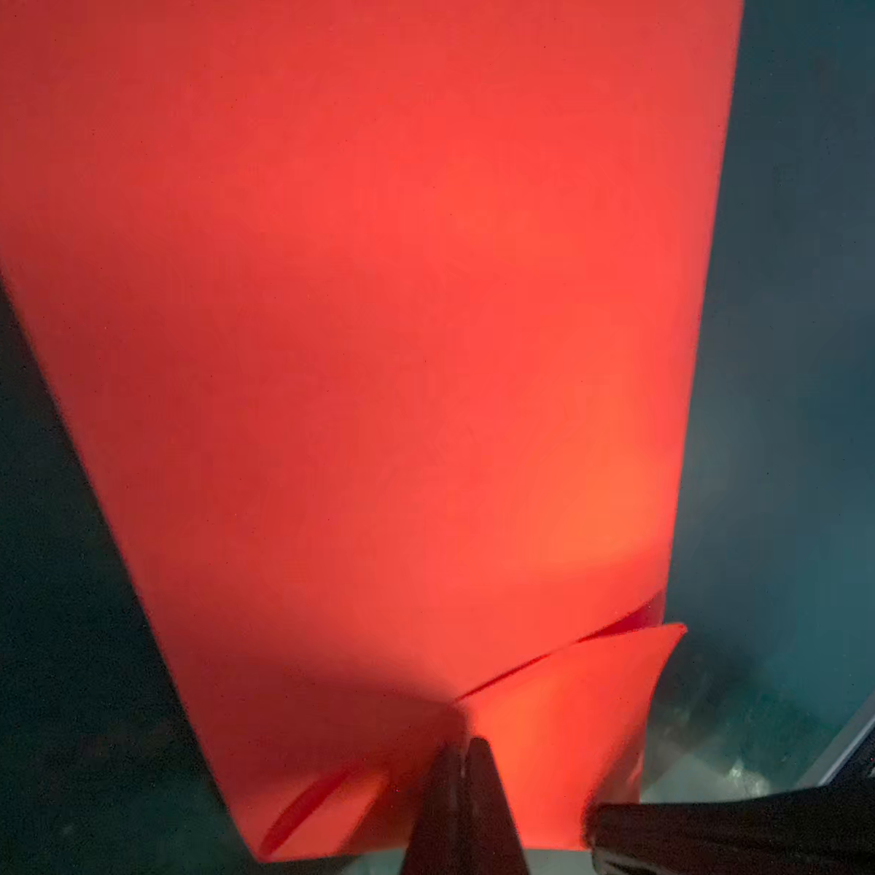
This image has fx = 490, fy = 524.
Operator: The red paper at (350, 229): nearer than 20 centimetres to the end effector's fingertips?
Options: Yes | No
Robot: Yes
